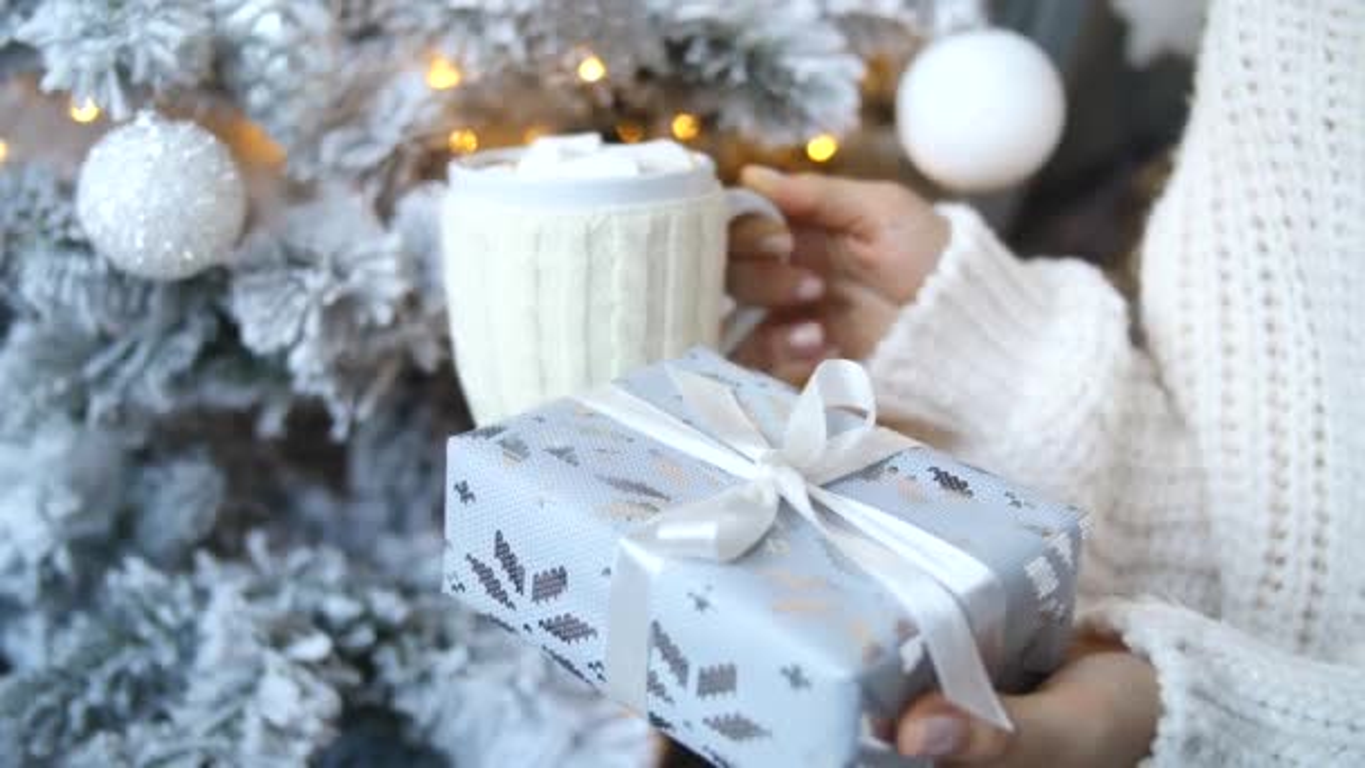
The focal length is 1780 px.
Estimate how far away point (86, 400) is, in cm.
73.0
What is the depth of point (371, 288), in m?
0.69
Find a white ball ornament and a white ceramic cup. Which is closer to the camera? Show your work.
White ball ornament: at (979, 111), depth ≈ 73.0 cm
White ceramic cup: at (584, 275), depth ≈ 62.3 cm
Compare the depths: 62.3 < 73.0
Closer: white ceramic cup
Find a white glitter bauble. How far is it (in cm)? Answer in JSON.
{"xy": [160, 198], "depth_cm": 64.6}
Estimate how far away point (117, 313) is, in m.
0.70
